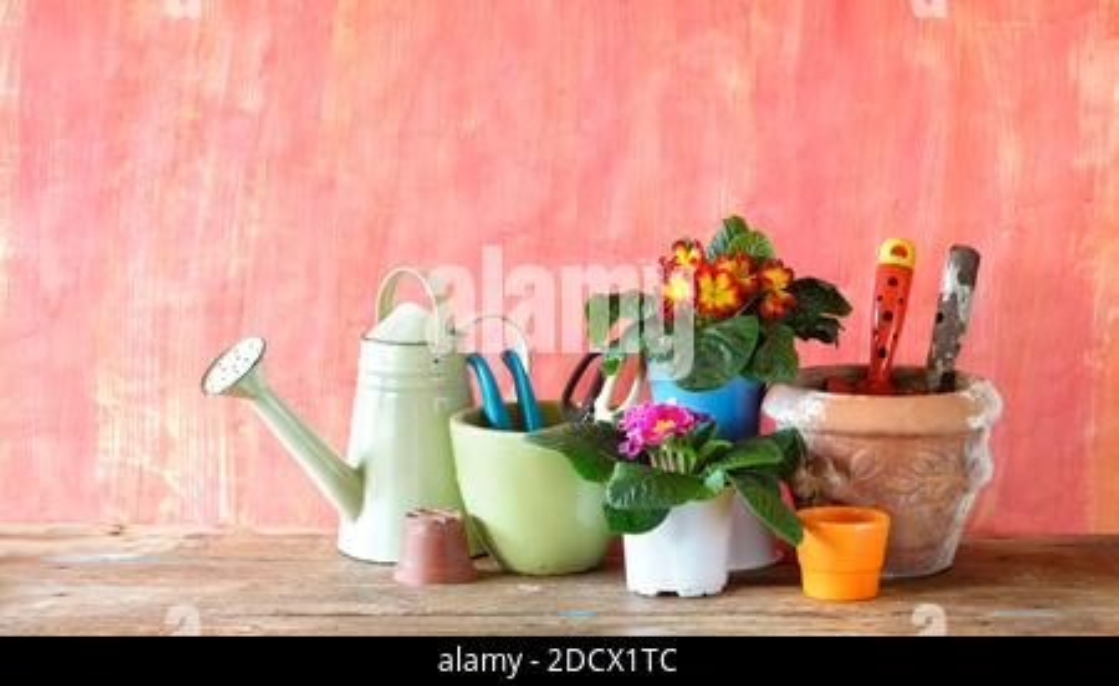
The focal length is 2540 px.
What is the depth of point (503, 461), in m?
2.347
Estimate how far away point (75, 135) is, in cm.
265.6
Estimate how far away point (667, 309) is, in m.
2.390
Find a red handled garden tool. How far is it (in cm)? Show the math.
Pixel: (886, 319)
Endpoints: (866, 393), (903, 239)
Apparent span = sqrt((903 - 866)^2 + (393 - 239)^2) = 158 px
Actual span: about 15.0 cm
Distance from the camera = focal length * actual span / apparent span = 2540 * 15.0 / 158 = 241.1 cm
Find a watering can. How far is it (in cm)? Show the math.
Pixel: (379, 421)
Endpoints: (344, 553), (416, 272)
Apparent span = sqrt((416 - 344)^2 + (553 - 272)^2) = 290 px
Actual span: about 27.8 cm
Distance from the camera = focal length * actual span / apparent span = 2540 * 27.8 / 290 = 243.5 cm
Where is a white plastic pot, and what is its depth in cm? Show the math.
Pixel: (685, 553)
Endpoints: (630, 590), (732, 515)
Apparent span = sqrt((732 - 630)^2 + (590 - 515)^2) = 127 px
Actual span: about 11.5 cm
Distance from the camera = focal length * actual span / apparent span = 2540 * 11.5 / 127 = 230.0 cm
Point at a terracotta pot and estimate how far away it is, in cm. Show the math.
Pixel: (893, 458)
Endpoints: (772, 391), (973, 500)
Apparent span = sqrt((973 - 772)^2 + (500 - 391)^2) = 229 px
Actual span: about 21.1 cm
Distance from the camera = focal length * actual span / apparent span = 2540 * 21.1 / 229 = 234.0 cm
